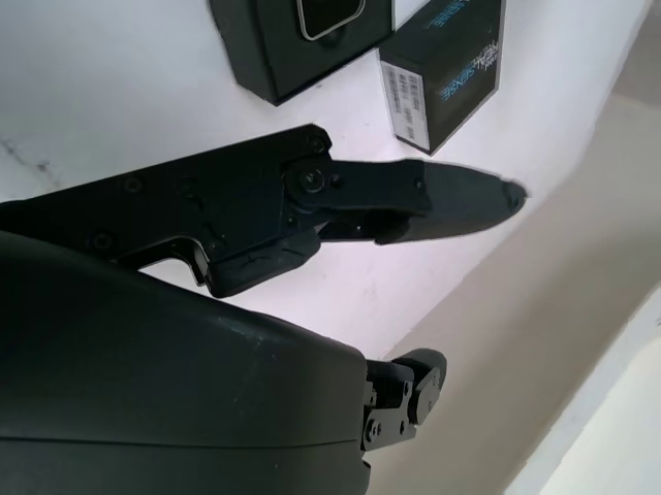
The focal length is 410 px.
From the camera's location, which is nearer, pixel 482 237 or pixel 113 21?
pixel 113 21

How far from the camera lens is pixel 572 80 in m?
0.571

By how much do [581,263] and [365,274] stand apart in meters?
0.801

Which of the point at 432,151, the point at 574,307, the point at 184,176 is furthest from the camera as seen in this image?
the point at 574,307

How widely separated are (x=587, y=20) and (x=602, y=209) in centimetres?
73.8

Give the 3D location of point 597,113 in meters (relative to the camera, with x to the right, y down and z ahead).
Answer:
(0.480, -0.250, 0.748)

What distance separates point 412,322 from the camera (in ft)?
2.272

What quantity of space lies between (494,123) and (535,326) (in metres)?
0.639

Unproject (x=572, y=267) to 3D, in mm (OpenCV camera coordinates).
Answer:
(585, 48, 1010)

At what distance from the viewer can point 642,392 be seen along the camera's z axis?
0.689 meters

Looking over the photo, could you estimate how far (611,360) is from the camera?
71.5 cm

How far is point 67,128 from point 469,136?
1.256 feet

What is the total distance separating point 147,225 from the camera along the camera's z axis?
7.3cm

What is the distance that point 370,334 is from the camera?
1.890 ft

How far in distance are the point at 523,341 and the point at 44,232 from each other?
100.3 centimetres

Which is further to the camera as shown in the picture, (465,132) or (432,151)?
(465,132)

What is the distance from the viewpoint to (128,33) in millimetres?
175

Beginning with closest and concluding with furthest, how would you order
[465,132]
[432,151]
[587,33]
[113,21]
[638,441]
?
1. [113,21]
2. [432,151]
3. [465,132]
4. [587,33]
5. [638,441]

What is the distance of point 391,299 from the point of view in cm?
55.9

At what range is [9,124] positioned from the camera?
0.165 metres

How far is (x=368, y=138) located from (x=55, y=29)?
219 mm

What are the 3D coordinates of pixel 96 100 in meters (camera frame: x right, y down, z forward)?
(-0.109, -0.067, 0.181)

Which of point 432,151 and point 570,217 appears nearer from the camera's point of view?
point 432,151
